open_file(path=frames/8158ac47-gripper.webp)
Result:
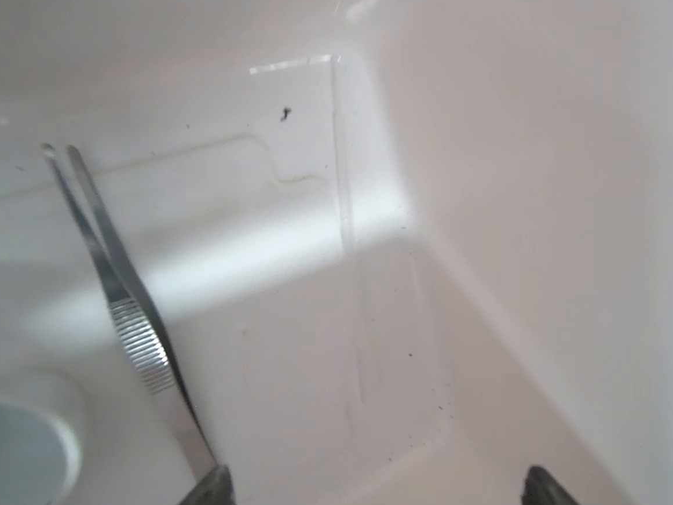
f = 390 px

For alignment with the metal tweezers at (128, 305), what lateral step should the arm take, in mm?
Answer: 89 to the left
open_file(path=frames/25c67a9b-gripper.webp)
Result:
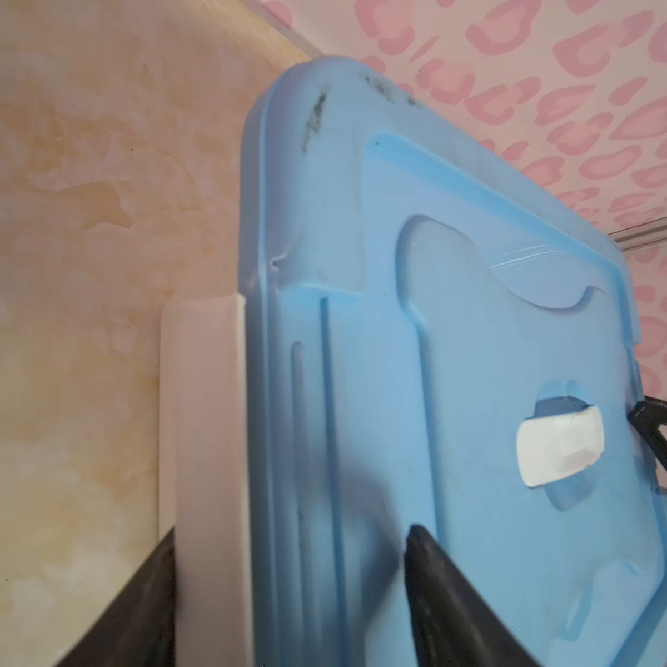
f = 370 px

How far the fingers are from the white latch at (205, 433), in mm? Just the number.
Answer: 39
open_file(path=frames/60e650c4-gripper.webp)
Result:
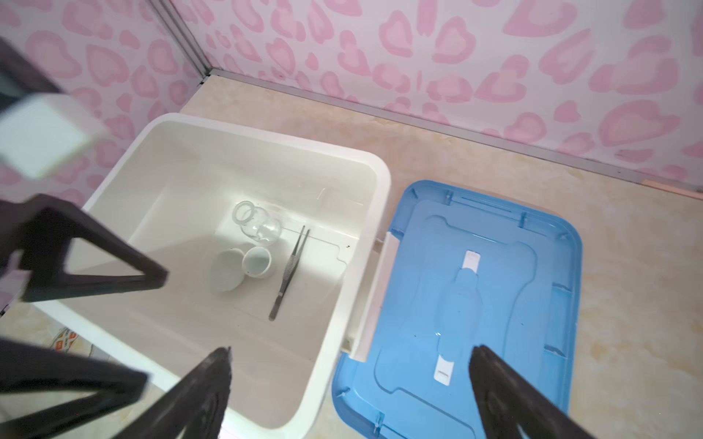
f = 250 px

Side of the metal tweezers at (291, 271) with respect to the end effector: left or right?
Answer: left
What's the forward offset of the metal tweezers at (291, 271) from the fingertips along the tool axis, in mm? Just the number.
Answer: 247
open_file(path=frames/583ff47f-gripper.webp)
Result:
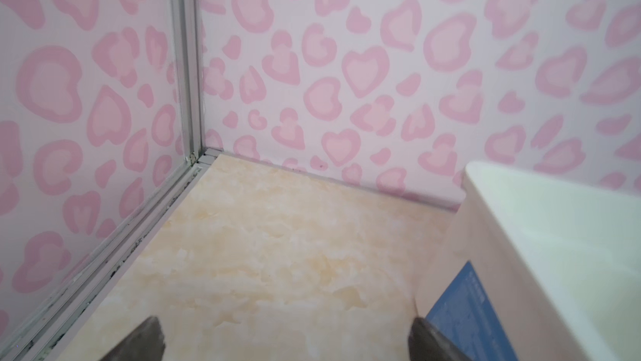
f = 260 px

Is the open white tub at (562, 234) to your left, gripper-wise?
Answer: No
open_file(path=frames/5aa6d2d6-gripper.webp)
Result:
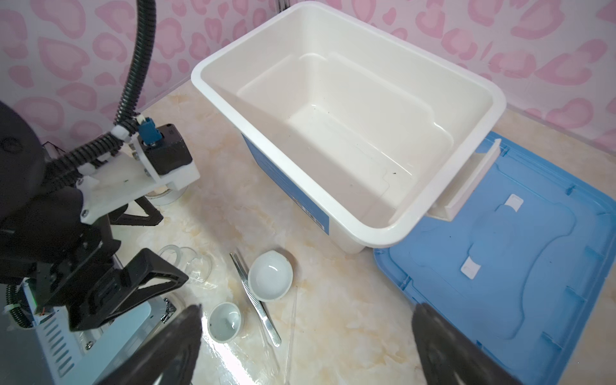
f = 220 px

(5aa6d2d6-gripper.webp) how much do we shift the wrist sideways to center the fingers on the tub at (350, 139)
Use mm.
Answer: 93 to the right
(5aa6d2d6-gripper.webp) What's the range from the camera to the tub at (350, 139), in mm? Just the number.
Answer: 431
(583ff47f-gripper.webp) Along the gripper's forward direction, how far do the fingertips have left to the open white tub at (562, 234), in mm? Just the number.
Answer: 145
